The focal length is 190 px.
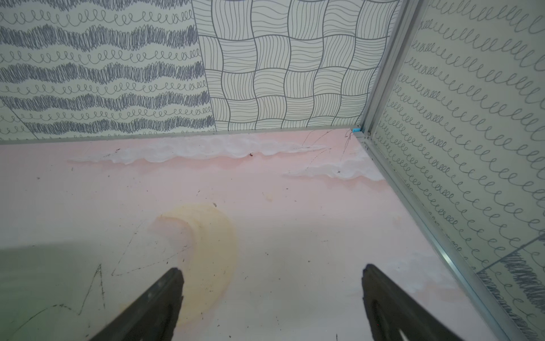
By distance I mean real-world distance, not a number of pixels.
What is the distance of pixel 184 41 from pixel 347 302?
0.461 meters

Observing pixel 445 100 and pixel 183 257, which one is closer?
pixel 183 257

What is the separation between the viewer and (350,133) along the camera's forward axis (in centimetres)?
45.6

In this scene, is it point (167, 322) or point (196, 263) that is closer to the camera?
point (167, 322)

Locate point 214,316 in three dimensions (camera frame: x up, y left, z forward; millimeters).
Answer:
(-152, 61, 207)

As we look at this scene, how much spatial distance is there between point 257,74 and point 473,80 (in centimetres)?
35.3

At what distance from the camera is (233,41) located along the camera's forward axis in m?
0.365

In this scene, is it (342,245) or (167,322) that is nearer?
(167,322)

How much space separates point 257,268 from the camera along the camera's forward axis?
0.242m

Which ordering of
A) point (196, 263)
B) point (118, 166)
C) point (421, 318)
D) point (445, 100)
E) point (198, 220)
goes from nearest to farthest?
point (421, 318)
point (196, 263)
point (198, 220)
point (445, 100)
point (118, 166)

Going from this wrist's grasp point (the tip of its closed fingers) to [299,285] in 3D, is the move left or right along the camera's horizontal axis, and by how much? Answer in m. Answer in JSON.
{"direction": "right", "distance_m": 0.035}

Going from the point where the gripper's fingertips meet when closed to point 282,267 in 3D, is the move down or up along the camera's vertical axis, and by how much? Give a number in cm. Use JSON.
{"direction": "down", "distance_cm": 6.9}

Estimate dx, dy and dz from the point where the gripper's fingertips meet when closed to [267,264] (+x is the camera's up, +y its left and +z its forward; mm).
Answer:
(-67, 3, 150)

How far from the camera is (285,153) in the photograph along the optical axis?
403mm

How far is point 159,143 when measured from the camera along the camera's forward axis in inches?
16.42

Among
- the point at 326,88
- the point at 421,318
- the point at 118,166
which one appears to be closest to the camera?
the point at 421,318

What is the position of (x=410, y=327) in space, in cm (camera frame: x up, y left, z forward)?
(-5.0, -4.7, 6.3)

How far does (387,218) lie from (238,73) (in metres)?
0.375

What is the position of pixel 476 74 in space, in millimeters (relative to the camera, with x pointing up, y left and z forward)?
(121, -292, 268)

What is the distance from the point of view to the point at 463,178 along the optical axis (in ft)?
0.967

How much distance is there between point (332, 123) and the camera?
1.666 feet

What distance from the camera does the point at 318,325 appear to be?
0.203m

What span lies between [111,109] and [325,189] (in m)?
0.482

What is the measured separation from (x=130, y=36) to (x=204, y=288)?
410 millimetres

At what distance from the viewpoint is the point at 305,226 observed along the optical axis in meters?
0.285

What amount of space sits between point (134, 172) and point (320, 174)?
0.350 m

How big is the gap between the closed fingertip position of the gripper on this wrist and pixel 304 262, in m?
0.173
